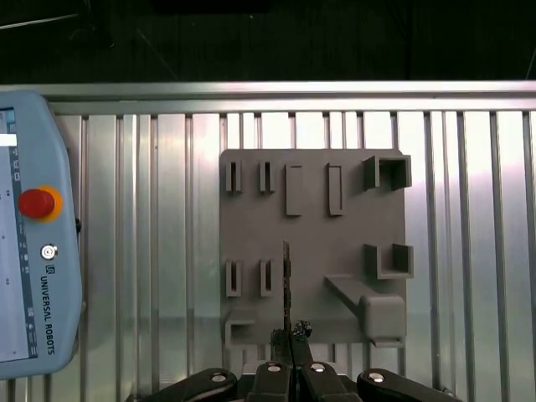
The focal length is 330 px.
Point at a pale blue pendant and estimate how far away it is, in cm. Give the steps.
Position in the image: (32, 251)
Opposite edges: (41, 96), (41, 373)
Size in pixels = 373 - 96 = 277 px
Actual size ~ 28.7 cm
Distance from the camera = focal length * actual size / size in pixels = 330 * 28.7 / 277 = 34.2 cm
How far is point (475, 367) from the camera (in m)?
0.37
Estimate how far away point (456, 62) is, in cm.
119.5
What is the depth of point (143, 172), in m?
0.38
